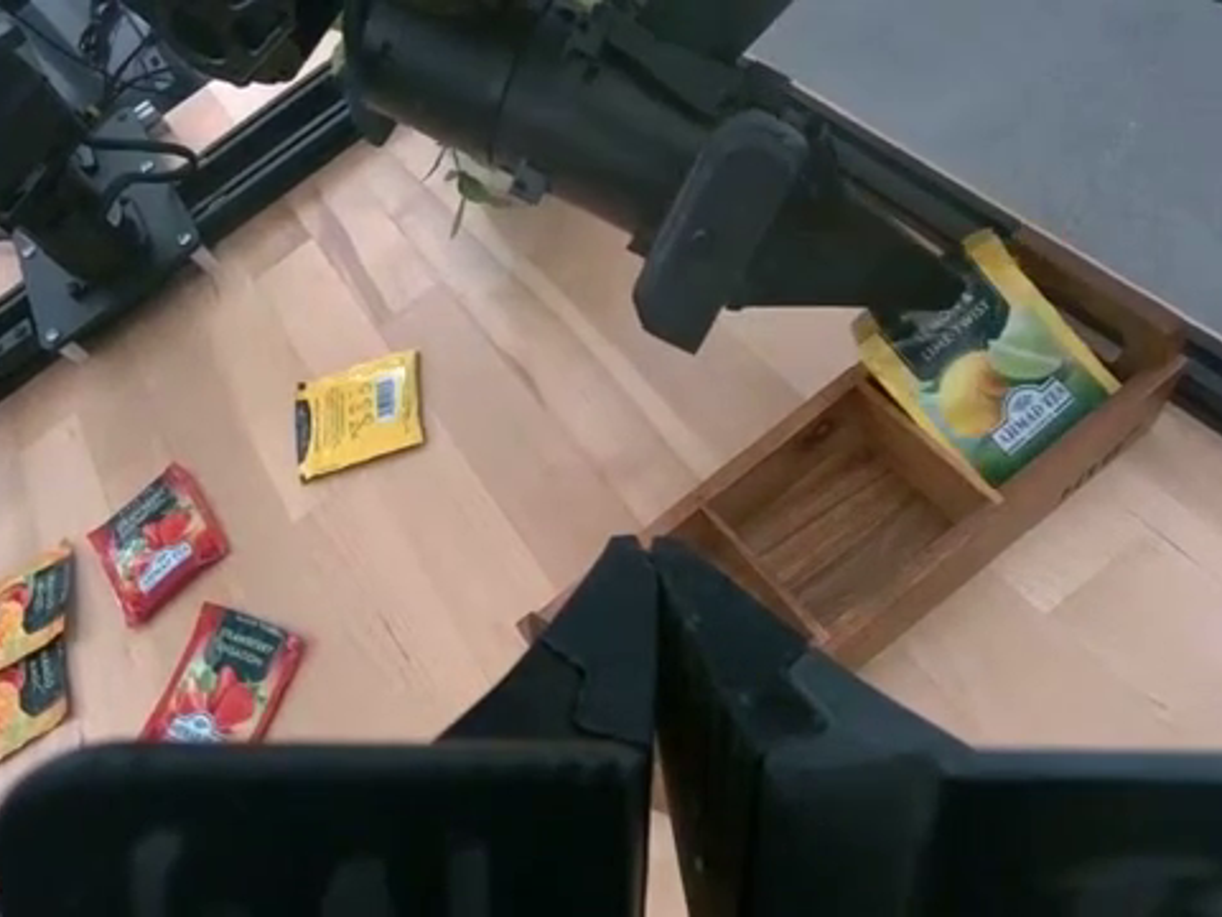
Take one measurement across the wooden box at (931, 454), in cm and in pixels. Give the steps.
Actual size: about 8.2 cm
Edge pixels: (864, 370), (1006, 547)
Apparent size = sqrt((1006 - 864)^2 + (547 - 370)^2) = 227 px
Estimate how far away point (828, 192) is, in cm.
25.3
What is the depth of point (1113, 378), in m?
0.300
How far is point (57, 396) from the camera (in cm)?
54.8
